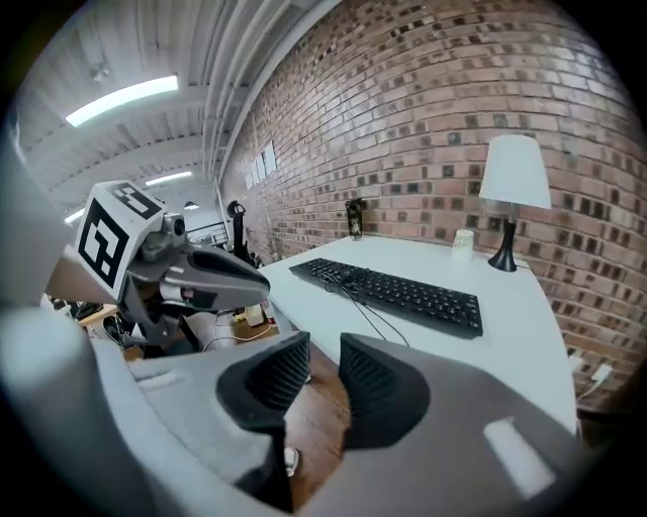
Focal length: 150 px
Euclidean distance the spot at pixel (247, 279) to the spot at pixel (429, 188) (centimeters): 67.7
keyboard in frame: yes
